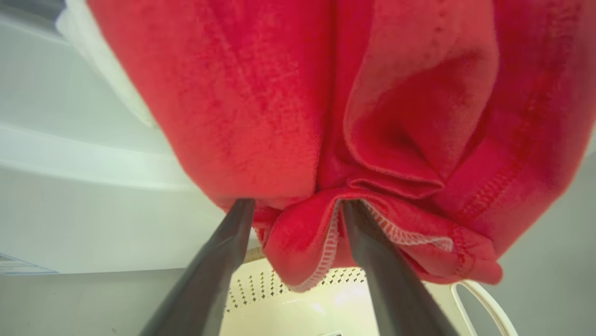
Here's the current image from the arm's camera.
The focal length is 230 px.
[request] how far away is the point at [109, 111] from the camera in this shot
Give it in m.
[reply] 0.12 m
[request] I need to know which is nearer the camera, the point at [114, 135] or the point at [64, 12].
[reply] the point at [64, 12]
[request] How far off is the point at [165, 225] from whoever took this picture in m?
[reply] 0.20 m
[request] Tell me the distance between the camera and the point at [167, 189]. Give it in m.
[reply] 0.16 m
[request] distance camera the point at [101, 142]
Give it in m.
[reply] 0.13 m
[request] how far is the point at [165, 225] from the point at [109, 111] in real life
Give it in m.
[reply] 0.12 m
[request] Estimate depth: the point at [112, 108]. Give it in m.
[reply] 0.12 m
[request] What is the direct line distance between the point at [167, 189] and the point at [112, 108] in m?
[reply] 0.06 m
